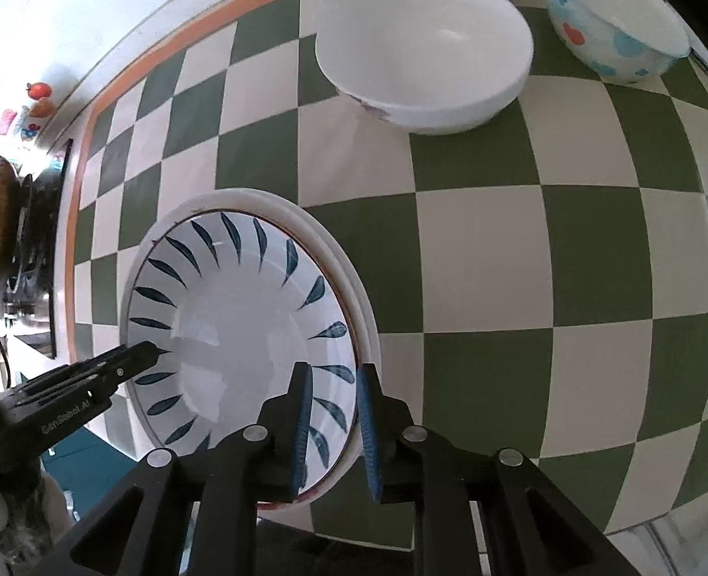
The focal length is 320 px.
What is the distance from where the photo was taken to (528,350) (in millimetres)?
155

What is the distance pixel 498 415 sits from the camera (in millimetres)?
159

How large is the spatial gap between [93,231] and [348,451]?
385 mm

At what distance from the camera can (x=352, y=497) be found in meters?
0.184

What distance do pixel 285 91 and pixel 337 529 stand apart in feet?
1.093

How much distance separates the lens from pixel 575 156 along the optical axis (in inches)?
5.54

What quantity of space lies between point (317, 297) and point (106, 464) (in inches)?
48.00

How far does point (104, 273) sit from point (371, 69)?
0.337 meters

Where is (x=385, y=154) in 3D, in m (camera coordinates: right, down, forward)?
(0.020, -0.080, 0.179)

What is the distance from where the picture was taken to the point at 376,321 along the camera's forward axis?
18.3 cm

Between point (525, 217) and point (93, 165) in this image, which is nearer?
point (525, 217)

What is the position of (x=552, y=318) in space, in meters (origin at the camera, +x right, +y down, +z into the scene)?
(0.111, 0.016, 0.150)

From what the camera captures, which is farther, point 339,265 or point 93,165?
point 93,165

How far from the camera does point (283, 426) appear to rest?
0.263ft

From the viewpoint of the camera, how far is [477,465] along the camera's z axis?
6.9 cm

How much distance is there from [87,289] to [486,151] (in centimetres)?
43.9

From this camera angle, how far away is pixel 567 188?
144 millimetres

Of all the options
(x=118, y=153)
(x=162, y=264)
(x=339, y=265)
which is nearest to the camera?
(x=339, y=265)

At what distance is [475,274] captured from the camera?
16.4cm

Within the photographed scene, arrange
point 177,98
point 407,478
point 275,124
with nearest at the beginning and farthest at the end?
point 407,478 < point 275,124 < point 177,98

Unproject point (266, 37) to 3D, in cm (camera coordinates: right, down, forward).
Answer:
(-7.5, -23.0, 21.3)

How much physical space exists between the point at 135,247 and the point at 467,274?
0.956 ft

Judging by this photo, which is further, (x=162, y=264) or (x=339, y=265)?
(x=162, y=264)
